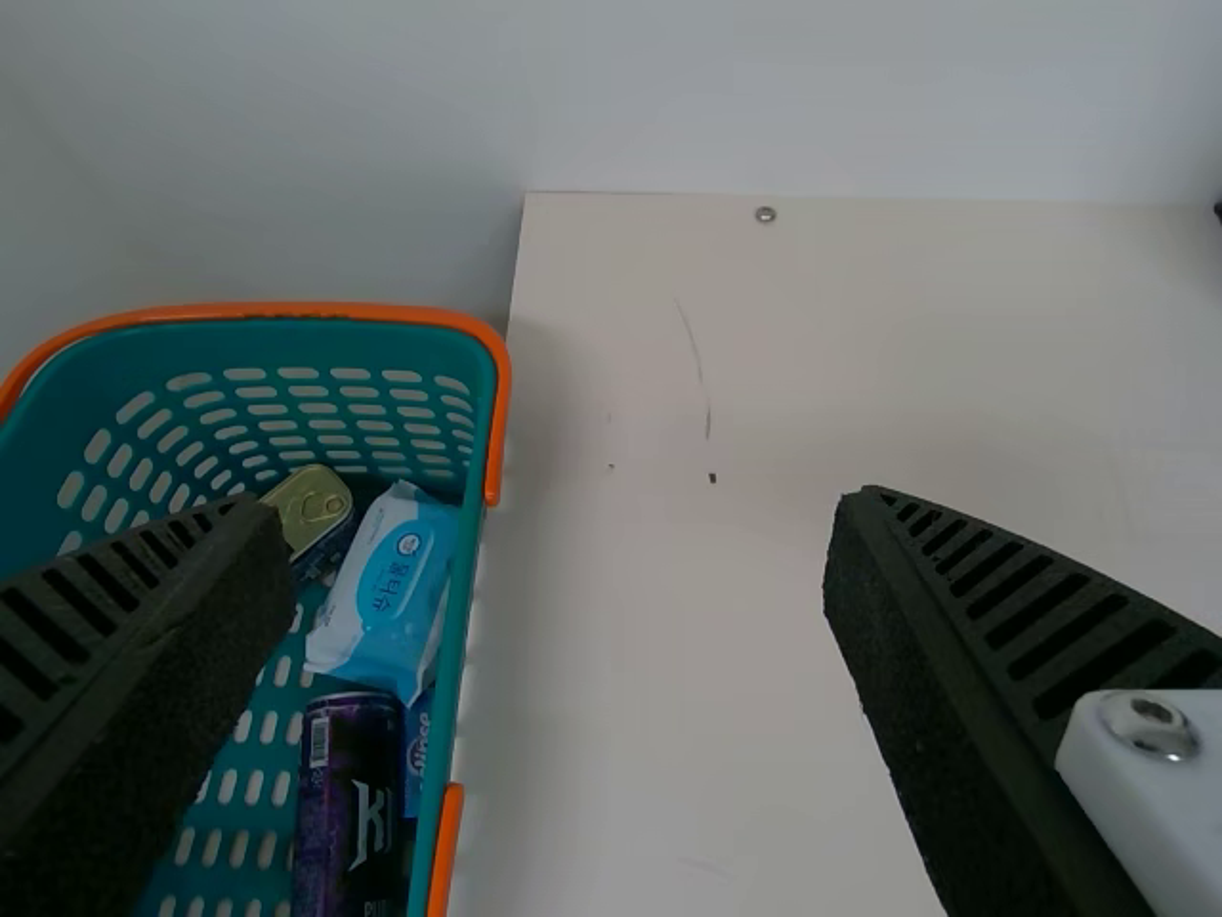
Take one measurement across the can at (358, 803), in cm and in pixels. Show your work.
Real size: about 5.9 cm
Opposite edges: (296, 803), (401, 803)
Apparent size = 401 - 296 = 105 px
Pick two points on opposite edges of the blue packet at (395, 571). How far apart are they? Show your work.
Real size: about 13.7 cm
Opposite edges: (359, 679), (423, 491)
Apparent size = sqrt((423 - 359)^2 + (679 - 491)^2) = 199 px
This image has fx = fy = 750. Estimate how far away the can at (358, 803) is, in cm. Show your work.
Distance from the camera = focal length * real size / apparent size = 750 * 5.9 / 105 = 42.1 cm
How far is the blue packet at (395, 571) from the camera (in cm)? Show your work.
Distance from the camera = focal length * real size / apparent size = 750 * 13.7 / 199 = 51.6 cm
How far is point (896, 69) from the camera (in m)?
0.445
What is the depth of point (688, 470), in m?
0.429
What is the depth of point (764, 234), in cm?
51.4
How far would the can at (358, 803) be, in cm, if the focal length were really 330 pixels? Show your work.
Distance from the camera = focal length * real size / apparent size = 330 * 5.9 / 105 = 18.5 cm
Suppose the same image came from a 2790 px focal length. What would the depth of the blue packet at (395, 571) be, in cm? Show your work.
Distance from the camera = focal length * real size / apparent size = 2790 * 13.7 / 199 = 192.1 cm
